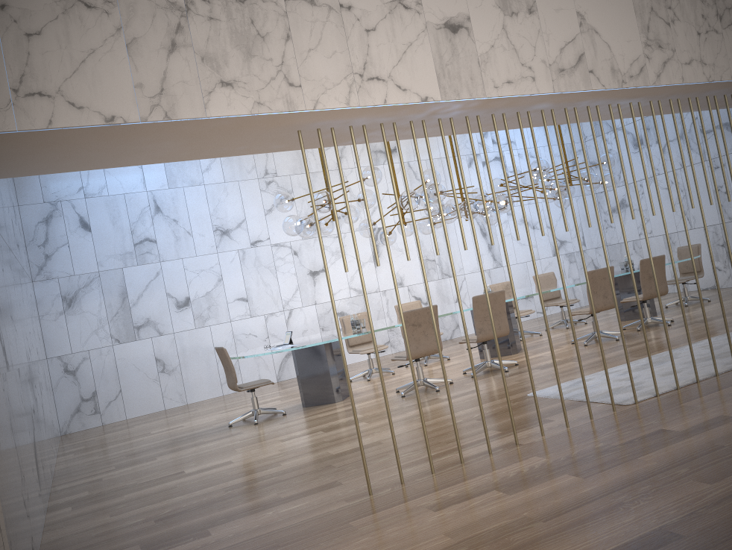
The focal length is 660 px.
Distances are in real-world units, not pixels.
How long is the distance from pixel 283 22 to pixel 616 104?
3196 mm

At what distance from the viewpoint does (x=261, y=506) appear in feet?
15.0

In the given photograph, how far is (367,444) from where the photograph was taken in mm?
5783

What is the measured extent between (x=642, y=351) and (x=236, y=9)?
595 cm

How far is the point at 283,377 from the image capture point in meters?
12.1

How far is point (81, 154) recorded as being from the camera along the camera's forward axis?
413 cm

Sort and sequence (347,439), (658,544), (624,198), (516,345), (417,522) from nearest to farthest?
(658,544) < (417,522) < (347,439) < (516,345) < (624,198)

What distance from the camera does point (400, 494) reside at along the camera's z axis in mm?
4229

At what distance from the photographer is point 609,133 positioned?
14860mm

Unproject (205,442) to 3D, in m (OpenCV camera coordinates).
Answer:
(-1.80, 1.88, 7.42)

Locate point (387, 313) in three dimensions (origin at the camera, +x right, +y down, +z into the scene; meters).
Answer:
(0.42, 0.75, 13.06)

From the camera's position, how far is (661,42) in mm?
5469

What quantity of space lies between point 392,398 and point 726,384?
3.65 meters

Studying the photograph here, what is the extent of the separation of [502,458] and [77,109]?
3454 millimetres

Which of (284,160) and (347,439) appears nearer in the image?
(347,439)

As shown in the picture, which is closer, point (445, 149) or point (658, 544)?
point (658, 544)

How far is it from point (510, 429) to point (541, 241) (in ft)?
32.9

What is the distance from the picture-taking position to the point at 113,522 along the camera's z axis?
16.2ft

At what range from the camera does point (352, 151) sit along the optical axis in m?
13.1

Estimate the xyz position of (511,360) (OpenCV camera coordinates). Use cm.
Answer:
(198, 117, 898)

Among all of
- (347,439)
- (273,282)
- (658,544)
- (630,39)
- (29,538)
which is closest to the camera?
(658,544)

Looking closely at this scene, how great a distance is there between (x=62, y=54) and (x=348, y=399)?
19.0 feet

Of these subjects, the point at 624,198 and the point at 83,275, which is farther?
the point at 624,198
